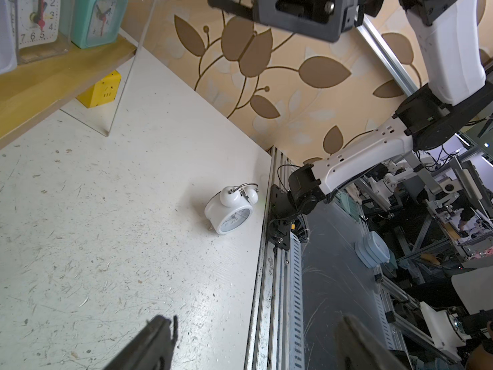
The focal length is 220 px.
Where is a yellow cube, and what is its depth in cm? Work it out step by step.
Position in the image: (101, 94)
Edges: (84, 105), (120, 81)
Span in the image = sqrt((120 - 84)^2 + (105 - 81)^2) = 43 px
True span ≈ 7.4 cm
Distance from the camera = focal length * true span / span in the image = 220 * 7.4 / 43 = 37.9 cm
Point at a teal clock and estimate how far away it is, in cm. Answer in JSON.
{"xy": [97, 14], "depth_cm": 22.8}
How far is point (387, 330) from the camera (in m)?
0.652
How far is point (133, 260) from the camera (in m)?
0.317
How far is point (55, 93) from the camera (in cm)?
19.3
